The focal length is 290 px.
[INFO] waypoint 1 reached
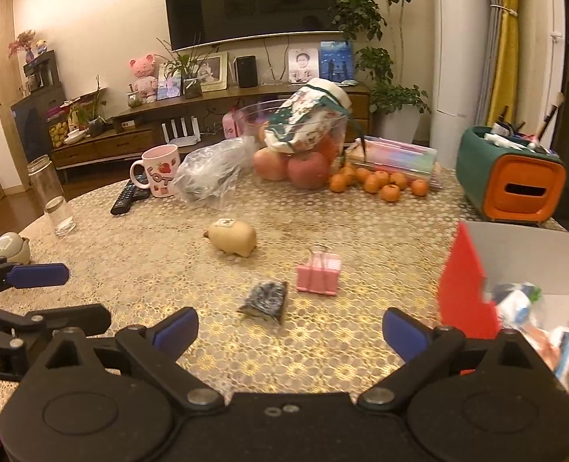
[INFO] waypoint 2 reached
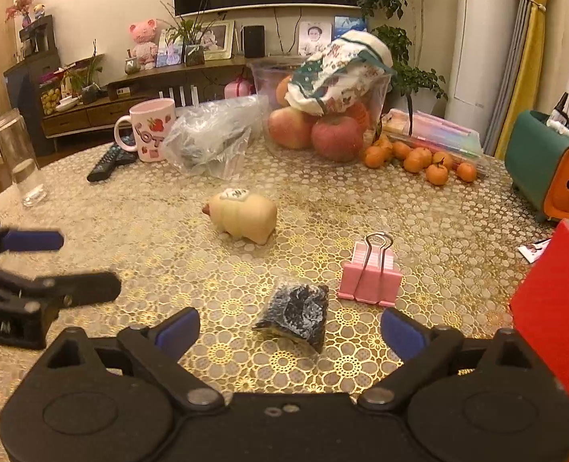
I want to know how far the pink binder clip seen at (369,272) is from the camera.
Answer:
roughly 23.2 cm
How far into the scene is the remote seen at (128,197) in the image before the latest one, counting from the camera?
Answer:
roughly 58.7 cm
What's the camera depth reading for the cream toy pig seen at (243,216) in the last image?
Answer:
roughly 28.5 cm
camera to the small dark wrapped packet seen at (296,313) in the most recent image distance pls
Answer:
roughly 21.3 cm
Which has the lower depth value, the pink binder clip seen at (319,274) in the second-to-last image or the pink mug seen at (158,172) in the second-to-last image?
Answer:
the pink binder clip
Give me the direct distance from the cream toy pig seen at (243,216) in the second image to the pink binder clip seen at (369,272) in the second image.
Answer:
roughly 12.9 cm
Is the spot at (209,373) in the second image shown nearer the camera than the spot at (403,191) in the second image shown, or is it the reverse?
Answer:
the spot at (209,373) in the second image shown
